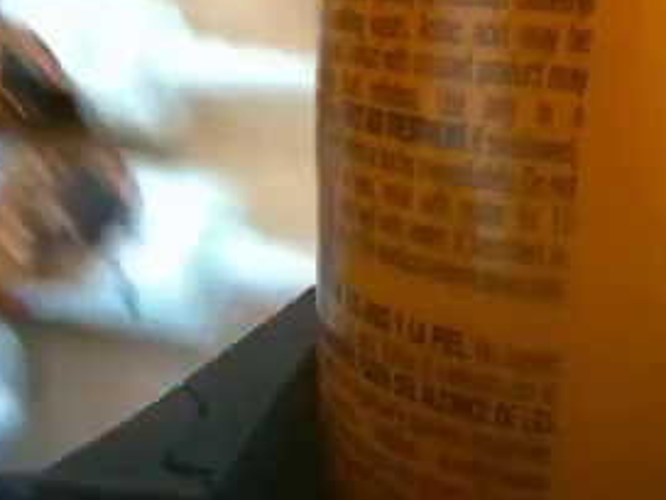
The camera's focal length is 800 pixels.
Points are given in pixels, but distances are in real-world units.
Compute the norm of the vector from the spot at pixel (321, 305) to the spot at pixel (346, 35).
The distance separating the spot at pixel (321, 305) and the spot at pixel (346, 35) is roughly 2.8 centimetres.
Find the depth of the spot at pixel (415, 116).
Looking through the camera, the spot at pixel (415, 116) is about 6.3 centimetres away.
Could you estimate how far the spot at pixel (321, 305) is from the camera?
The camera's distance to the spot at pixel (321, 305) comes out to 8.2 centimetres.
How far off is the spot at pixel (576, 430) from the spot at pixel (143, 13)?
In the real scene, the spot at pixel (143, 13) and the spot at pixel (576, 430) are separated by 24.7 centimetres, point to point.
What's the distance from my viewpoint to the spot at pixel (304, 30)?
As far as I can tell, the spot at pixel (304, 30) is 31.6 centimetres from the camera.
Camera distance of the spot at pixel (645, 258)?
The spot at pixel (645, 258) is at a depth of 6.0 centimetres.
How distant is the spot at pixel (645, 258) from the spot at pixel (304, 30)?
Measured in 3D, the distance from the spot at pixel (304, 30) to the spot at pixel (645, 258) is 27.3 centimetres.
